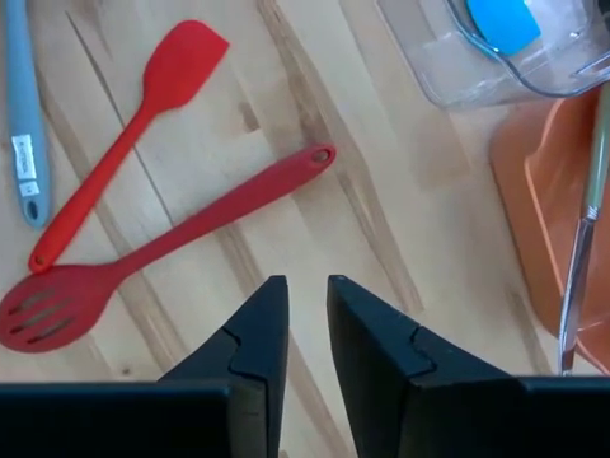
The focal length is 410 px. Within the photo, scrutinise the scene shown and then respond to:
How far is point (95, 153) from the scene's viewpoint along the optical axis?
10.92 inches

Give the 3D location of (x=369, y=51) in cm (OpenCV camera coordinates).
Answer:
(4.6, -12.8, 30.1)

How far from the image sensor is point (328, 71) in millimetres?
298

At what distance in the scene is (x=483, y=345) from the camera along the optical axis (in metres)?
0.34

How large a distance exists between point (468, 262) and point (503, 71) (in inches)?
5.73

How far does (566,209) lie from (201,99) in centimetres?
28.8

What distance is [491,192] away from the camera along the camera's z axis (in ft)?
1.07

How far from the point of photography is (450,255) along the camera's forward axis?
0.33 m

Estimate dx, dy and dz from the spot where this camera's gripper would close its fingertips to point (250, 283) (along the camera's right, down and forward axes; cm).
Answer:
(-4.3, 2.2, 19.3)

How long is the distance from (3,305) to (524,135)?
0.37m

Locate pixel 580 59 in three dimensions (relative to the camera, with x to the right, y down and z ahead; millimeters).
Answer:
(208, -128, 325)

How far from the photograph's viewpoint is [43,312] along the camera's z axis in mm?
277

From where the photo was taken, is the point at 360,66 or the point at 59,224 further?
the point at 360,66

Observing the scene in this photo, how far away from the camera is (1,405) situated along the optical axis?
32 mm

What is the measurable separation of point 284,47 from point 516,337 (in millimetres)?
285

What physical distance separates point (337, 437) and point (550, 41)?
34.1 cm

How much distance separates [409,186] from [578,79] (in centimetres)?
12.0

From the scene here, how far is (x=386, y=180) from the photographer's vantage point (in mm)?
312

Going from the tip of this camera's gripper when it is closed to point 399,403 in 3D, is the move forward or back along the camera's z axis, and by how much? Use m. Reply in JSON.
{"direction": "back", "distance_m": 0.044}

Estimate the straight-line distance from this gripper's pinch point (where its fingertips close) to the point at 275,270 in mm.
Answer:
197

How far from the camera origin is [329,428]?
0.32m

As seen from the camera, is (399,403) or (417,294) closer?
(399,403)

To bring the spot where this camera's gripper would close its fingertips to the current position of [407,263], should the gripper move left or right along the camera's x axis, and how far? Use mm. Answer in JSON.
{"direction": "right", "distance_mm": 74}

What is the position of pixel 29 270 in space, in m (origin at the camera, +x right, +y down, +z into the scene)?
(-0.194, 0.029, 0.276)
